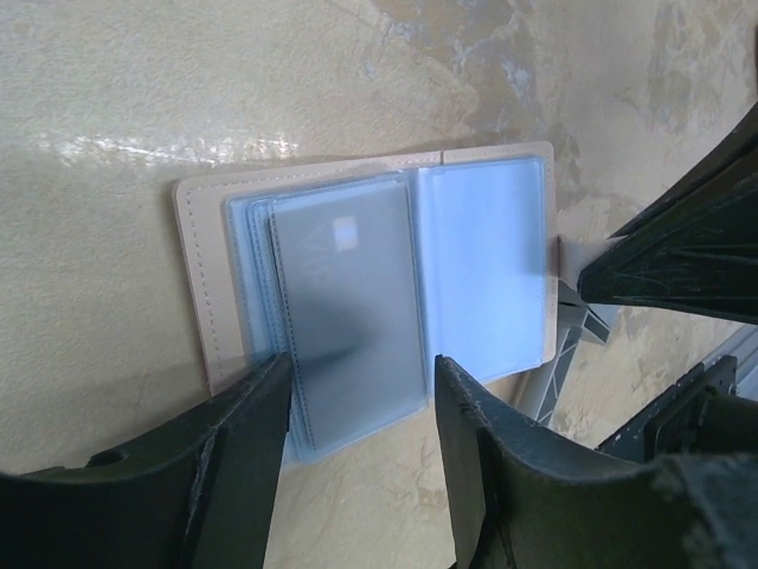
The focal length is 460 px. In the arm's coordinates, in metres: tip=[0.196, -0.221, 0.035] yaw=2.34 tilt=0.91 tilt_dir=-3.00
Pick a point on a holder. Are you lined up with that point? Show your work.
Holder: pixel (486, 249)
Going straight down, the gripper lands at: (335, 353)
Gap right in the image ≈ 0.069 m
Gap up in the image ≈ 0.034 m
Image right, in the arm's axes = (cos(yaw), sin(yaw)) = (cos(2.34), sin(2.34)) = (-0.696, 0.718)
Image up, in the arm's axes = (-sin(yaw), cos(yaw)) = (-0.718, -0.696)
Move = gap right × image right + gap up × image up = 0.069 × (-0.696, 0.718) + 0.034 × (-0.718, -0.696) = (-0.072, 0.026) m
New position = tip + move = (0.196, -0.221) + (-0.072, 0.026) = (0.124, -0.195) m
Length of the move = √((-0.072)² + 0.026²) = 0.077 m
Lined up (within 0.02 m)? 0.077 ≥ 0.02, so no
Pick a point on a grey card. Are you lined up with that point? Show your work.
Grey card: pixel (349, 296)
Going straight down, the gripper lands at: (335, 353)
Gap right in the image ≈ 0.005 m
Gap up in the image ≈ 0.019 m
Image right, in the arm's axes = (cos(yaw), sin(yaw)) = (cos(2.34), sin(2.34)) = (-0.696, 0.718)
Image up, in the arm's axes = (-sin(yaw), cos(yaw)) = (-0.718, -0.696)
Move = gap right × image right + gap up × image up = 0.005 × (-0.696, 0.718) + 0.019 × (-0.718, -0.696) = (-0.017, -0.010) m
New position = tip + move = (0.196, -0.221) + (-0.017, -0.010) = (0.179, -0.231) m
Length of the move = √((-0.017)² + (-0.010)²) = 0.01972 m
Lined up (within 0.02 m)? 0.01972 < 0.02, so yes
